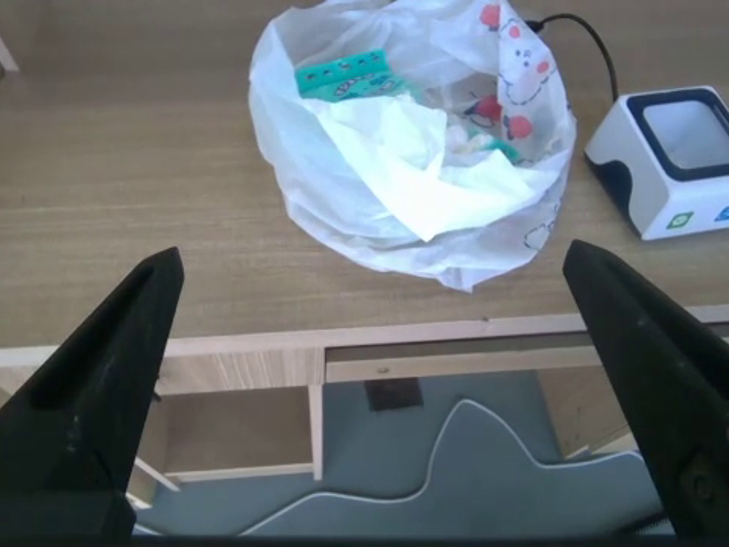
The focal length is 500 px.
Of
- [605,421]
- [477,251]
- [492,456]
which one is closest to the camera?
[477,251]

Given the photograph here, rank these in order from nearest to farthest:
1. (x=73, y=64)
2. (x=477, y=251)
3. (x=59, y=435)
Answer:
(x=59, y=435), (x=477, y=251), (x=73, y=64)

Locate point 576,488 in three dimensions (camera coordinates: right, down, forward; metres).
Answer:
(0.424, 0.432, 1.020)

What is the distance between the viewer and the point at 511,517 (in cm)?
97.6

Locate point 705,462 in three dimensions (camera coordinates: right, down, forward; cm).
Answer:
(5.4, 3.0, 8.3)

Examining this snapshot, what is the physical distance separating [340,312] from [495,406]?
32.35 inches

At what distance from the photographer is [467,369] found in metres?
0.51

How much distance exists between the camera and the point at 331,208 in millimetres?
361

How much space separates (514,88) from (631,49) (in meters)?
0.23

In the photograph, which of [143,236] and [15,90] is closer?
[143,236]

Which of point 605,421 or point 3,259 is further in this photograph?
point 605,421

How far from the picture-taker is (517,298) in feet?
1.29

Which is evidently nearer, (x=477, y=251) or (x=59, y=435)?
(x=59, y=435)

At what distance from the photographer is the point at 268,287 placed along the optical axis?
377 mm

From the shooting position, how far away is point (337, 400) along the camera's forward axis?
1.05m

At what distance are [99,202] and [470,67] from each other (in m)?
0.37

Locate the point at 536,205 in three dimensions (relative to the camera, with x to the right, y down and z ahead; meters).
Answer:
(0.139, -0.054, 0.415)

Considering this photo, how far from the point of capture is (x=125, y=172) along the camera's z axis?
429 mm

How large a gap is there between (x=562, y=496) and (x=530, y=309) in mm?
793

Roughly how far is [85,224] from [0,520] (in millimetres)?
390

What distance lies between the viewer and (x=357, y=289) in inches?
15.10

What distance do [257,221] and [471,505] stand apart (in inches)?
31.88

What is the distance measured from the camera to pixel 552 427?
1.08m
